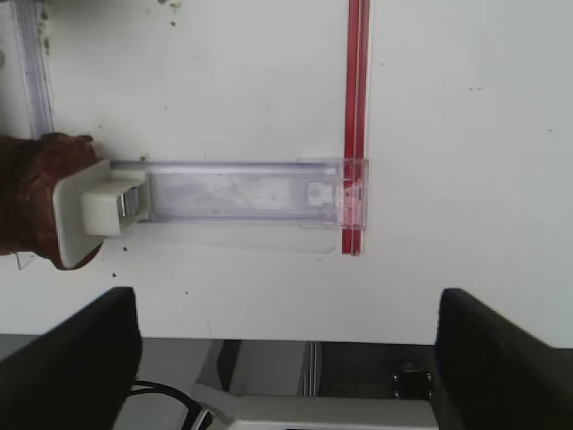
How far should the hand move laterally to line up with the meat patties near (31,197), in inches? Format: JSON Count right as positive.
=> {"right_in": -4.1}
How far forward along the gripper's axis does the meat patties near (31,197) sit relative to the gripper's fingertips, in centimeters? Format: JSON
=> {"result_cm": 7.1}
